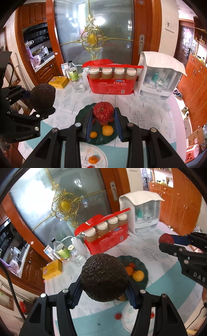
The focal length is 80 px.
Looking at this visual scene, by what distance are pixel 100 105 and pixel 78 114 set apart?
35.1 cm

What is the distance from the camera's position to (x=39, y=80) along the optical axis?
3.483 feet

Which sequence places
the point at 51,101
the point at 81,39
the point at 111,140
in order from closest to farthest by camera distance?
the point at 51,101, the point at 111,140, the point at 81,39

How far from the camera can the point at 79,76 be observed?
621 mm

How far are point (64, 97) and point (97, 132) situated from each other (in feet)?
1.16

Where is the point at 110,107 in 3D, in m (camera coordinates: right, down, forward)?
(0.010, 0.026, 0.109)

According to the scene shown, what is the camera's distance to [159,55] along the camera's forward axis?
0.32m

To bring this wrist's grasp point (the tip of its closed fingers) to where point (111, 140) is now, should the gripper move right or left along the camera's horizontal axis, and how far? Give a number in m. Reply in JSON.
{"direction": "right", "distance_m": 0.033}

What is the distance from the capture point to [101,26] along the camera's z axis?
0.41 meters

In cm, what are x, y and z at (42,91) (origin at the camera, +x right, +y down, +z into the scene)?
(-11.8, 0.6, 11.8)

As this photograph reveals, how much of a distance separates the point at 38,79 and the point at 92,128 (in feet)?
4.42

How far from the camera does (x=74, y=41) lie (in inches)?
20.56

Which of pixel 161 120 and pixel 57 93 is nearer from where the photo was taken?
pixel 161 120

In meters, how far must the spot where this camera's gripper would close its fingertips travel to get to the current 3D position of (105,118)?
0.03

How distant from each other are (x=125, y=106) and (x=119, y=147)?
0.799 ft

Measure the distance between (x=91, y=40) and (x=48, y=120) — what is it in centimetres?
63.5

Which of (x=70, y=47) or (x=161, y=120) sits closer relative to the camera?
(x=161, y=120)

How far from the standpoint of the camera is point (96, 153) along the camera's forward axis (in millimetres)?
274

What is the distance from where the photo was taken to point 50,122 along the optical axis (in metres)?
0.38

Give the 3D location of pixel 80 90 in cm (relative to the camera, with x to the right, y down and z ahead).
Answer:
(-16.6, 1.0, 55.3)

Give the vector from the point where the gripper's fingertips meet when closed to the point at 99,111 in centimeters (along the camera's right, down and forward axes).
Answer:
(-0.8, -0.6, -2.4)

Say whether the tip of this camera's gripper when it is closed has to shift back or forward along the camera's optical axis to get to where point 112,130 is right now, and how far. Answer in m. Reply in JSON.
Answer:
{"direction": "forward", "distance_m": 0.194}

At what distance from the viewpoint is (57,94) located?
1.827ft

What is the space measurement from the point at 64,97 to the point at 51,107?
1.475 ft

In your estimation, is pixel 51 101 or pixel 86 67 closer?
pixel 51 101

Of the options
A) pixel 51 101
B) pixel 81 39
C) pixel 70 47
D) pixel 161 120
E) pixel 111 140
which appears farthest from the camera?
pixel 70 47

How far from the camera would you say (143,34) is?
0.39 metres
